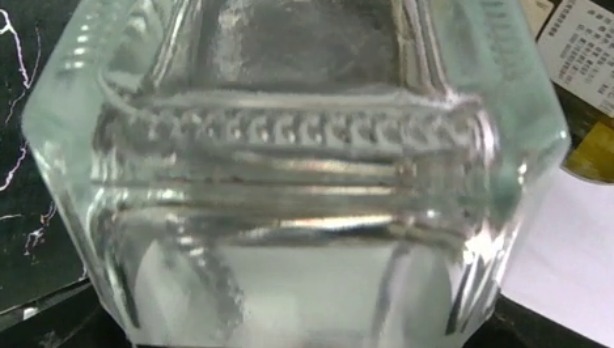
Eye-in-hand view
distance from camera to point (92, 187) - 0.064m
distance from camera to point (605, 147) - 0.306m
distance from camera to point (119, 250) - 0.066m
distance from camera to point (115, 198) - 0.064m
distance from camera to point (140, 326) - 0.077m
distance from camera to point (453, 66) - 0.073m
